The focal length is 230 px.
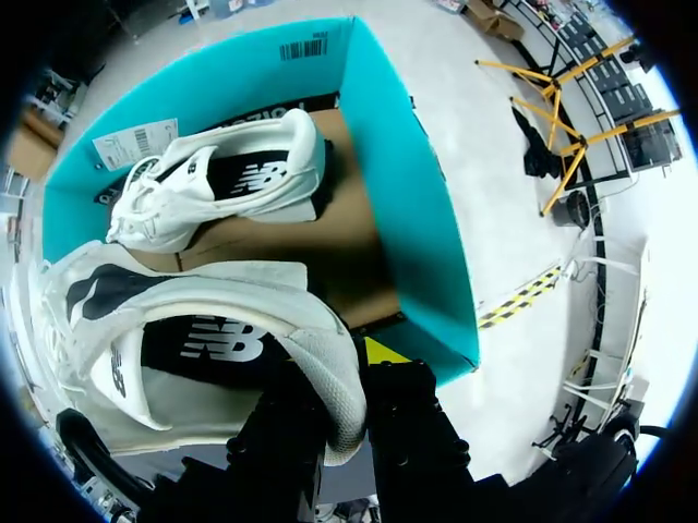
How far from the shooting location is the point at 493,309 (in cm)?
116.6

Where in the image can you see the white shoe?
(208, 328)

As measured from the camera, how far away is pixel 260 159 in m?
0.205

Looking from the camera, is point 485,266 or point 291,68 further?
point 485,266

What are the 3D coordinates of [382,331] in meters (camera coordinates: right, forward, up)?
(0.033, 0.234, -0.079)

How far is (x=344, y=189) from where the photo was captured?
0.256 meters

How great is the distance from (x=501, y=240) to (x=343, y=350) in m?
1.419

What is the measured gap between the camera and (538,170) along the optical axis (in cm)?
118.2

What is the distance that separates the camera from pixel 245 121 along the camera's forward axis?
22.0 cm

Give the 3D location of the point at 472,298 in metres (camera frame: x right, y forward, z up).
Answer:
(0.070, 0.119, -0.024)

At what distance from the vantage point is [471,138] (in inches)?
44.81

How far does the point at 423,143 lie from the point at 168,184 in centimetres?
20.8

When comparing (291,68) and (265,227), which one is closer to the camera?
(291,68)

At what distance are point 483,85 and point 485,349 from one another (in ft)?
6.130

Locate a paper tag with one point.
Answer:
(136,143)

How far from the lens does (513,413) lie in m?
1.233

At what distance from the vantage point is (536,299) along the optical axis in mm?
1218

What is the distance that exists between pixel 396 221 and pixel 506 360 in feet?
5.267
